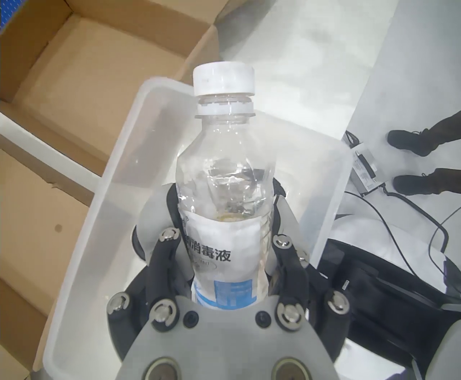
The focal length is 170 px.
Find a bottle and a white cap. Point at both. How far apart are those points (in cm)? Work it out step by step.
Bottle: pixel (224, 172), depth ~ 8.9 cm
White cap: pixel (224, 77), depth ~ 8.4 cm
Difference across the image ~ 4.7 cm
Depth difference = 8.9 - 8.4 = 0.5 cm
Straight-line distance = sqrt(difference across the image**2 + depth difference**2) = sqrt(4.7**2 + 0.5**2) = 4.7 cm
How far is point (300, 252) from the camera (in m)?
0.09
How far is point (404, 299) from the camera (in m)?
0.53
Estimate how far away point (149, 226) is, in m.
0.10
